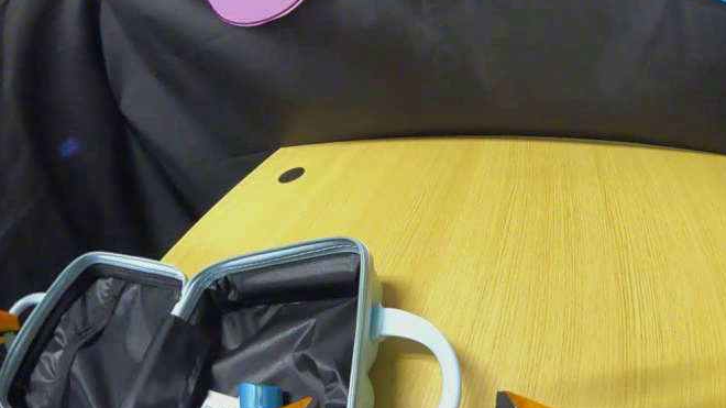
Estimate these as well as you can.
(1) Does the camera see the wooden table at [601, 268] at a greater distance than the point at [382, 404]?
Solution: Yes
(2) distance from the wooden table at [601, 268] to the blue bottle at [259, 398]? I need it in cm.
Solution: 37.3 centimeters
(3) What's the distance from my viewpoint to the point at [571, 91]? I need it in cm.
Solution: 49.1 centimeters
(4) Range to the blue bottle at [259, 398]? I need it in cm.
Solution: 25.5 centimeters
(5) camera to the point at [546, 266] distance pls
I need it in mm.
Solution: 341 millimeters
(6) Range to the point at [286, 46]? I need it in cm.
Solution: 62.2 centimeters
